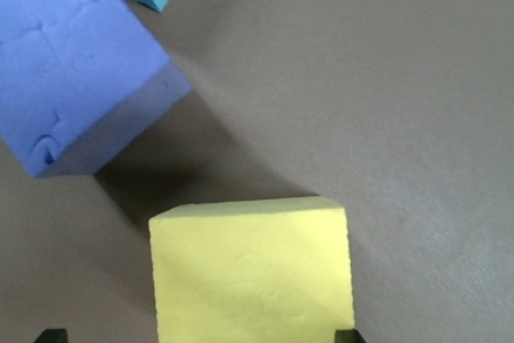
Query: To grab the yellow block at <251, 295> from the side while staying clear of the purple block at <48, 78>, approach from its left or right side, camera's view?
Result: right
Query: If you average the pixel positions of the yellow block at <251, 295> and the purple block at <48, 78>, is the result to the right or left of the purple block at <48, 78>?
Result: right
Query: Which of the yellow block at <251, 295> or the purple block at <48, 78> has the larger y coordinate if y increases downward in the image?
Result: the yellow block
